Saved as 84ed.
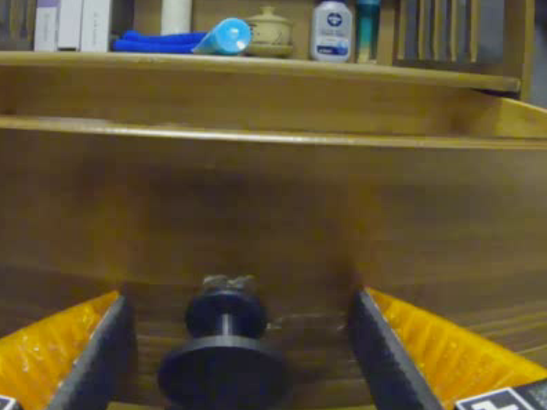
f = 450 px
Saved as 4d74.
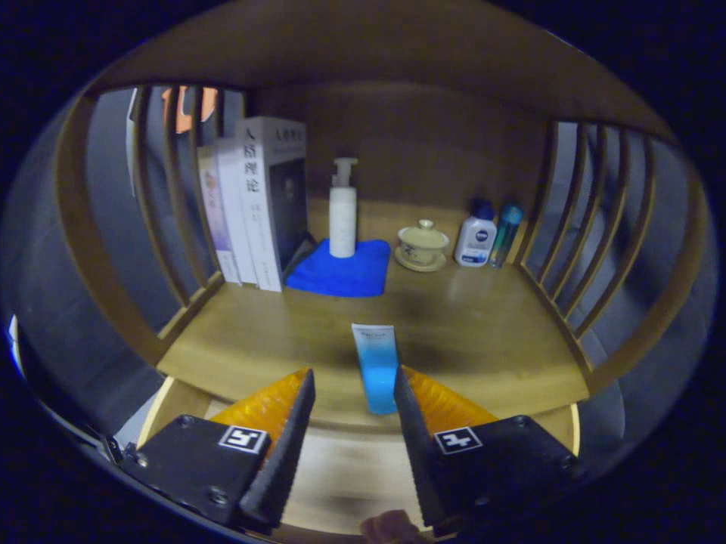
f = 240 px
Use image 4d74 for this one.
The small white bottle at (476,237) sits 373 mm from the camera.
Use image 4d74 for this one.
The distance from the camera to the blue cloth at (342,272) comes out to 344 mm.
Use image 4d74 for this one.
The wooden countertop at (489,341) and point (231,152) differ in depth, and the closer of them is point (231,152).
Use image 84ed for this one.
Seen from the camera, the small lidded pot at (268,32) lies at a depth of 564 mm.
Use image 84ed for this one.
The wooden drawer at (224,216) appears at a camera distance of 136 mm.
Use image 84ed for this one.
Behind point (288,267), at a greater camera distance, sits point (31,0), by 293 mm.
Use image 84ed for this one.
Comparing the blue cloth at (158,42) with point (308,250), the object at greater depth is the blue cloth at (158,42).
